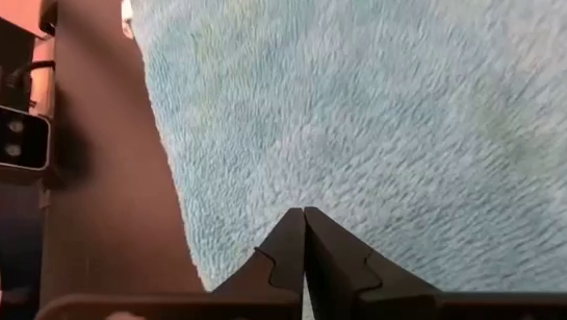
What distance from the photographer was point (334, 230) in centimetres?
8.5

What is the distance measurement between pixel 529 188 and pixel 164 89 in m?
0.176

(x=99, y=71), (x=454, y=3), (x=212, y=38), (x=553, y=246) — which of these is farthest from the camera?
(x=99, y=71)

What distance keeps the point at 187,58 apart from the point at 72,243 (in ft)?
0.452

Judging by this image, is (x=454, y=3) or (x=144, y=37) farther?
(x=144, y=37)

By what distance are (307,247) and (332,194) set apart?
0.178 feet

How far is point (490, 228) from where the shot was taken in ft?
0.360

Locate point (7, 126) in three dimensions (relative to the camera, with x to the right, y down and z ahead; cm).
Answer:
(-18.9, -2.3, 22.0)

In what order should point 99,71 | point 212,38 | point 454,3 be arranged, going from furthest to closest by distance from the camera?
point 99,71 > point 212,38 > point 454,3

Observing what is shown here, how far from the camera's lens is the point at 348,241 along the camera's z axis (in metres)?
0.079

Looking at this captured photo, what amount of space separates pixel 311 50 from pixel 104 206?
0.152 meters

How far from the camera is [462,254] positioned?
0.111 meters

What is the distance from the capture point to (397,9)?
14.1cm

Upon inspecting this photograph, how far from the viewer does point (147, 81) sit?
7.98 inches

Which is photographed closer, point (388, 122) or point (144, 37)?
point (388, 122)

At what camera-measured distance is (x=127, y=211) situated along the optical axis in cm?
19.0

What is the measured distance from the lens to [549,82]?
0.111 m

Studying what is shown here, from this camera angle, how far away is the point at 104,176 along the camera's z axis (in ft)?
0.682

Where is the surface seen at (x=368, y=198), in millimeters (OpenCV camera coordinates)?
(32, 15, 129)

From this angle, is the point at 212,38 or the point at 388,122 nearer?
the point at 388,122

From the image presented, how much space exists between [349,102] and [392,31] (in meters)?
0.034

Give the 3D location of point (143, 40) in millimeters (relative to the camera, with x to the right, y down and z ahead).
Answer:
(-90, -77, 212)

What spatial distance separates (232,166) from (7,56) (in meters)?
2.626
